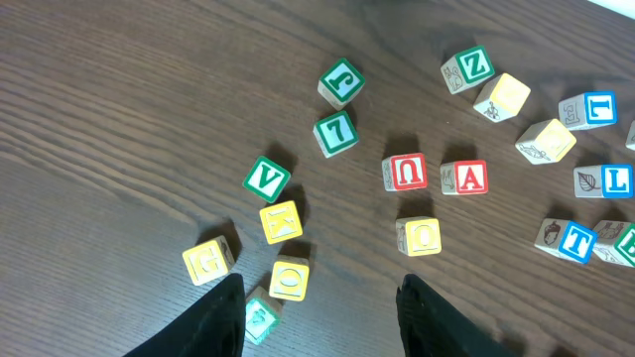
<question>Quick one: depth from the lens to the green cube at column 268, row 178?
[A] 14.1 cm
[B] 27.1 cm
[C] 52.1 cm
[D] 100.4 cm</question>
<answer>B</answer>
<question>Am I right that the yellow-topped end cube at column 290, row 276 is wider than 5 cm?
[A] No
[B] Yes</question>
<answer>A</answer>
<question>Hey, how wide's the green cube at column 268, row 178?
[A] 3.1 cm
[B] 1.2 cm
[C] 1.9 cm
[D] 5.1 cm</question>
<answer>A</answer>
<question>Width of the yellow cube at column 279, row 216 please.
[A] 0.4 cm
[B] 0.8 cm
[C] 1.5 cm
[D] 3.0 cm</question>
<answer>D</answer>
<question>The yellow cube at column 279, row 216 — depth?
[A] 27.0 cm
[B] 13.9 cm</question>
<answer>A</answer>
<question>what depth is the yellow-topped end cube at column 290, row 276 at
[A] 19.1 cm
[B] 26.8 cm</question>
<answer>B</answer>
